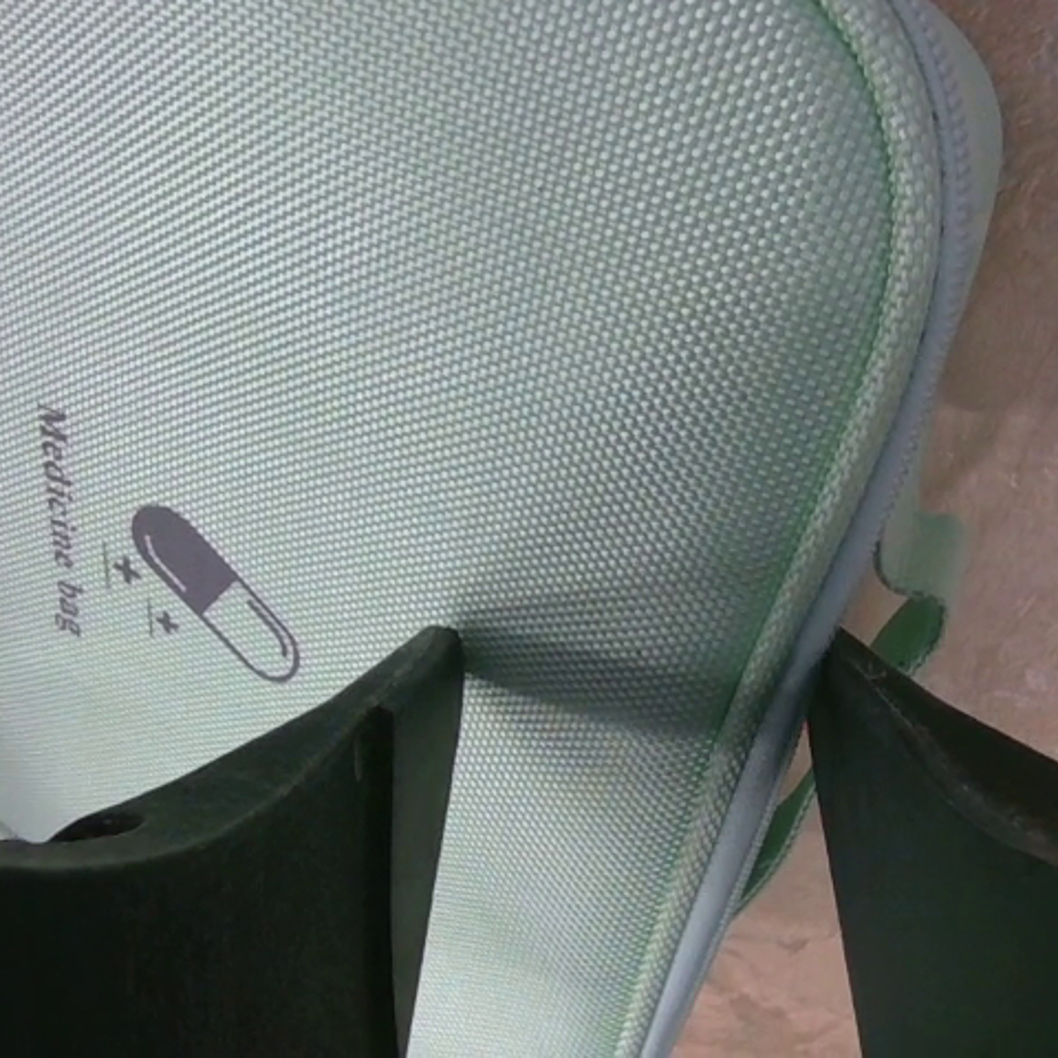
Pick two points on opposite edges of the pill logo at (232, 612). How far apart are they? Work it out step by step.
Actual span: about 4.0 cm
Opposite edges: (137, 510), (292, 676)
Apparent span = sqrt((292 - 137)^2 + (676 - 510)^2) = 227 px
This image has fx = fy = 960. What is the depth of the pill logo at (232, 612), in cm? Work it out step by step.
Depth = focal length * actual span / apparent span = 960 * 4.0 / 227 = 16.9 cm
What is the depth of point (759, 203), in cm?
10.5
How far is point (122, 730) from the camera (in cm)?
20.2
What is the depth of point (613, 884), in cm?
15.6
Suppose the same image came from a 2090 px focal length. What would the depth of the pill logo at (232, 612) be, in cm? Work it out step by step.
Depth = focal length * actual span / apparent span = 2090 * 4.0 / 227 = 36.8 cm
